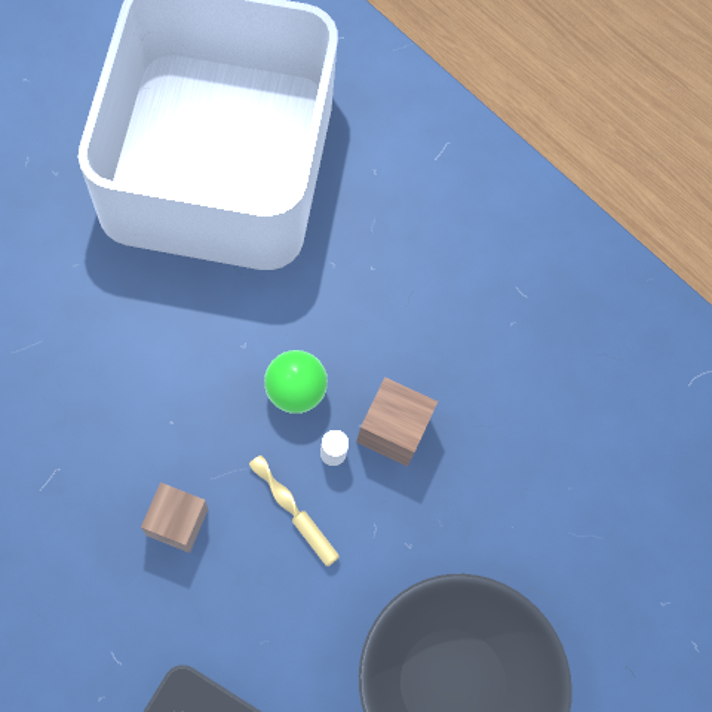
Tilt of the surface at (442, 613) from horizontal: 43°
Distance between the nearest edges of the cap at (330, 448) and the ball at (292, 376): 0.02 m
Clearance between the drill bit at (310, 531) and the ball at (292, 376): 0.03 m
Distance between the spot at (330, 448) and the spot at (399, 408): 0.04 m
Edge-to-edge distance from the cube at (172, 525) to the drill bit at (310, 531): 0.03 m
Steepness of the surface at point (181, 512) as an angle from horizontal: 0°
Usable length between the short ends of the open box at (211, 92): 0.13 m
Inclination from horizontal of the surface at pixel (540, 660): 55°
